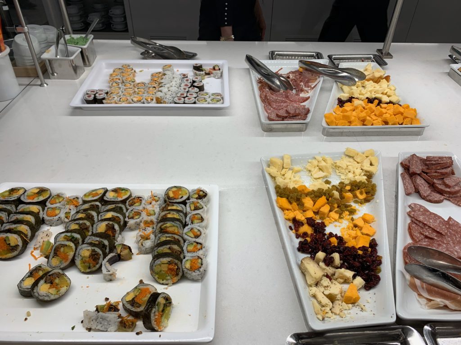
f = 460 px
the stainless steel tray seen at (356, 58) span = 20.5 cm
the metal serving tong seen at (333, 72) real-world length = 21.1 cm
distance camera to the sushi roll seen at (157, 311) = 82.1 cm
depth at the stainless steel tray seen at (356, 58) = 168.6 cm
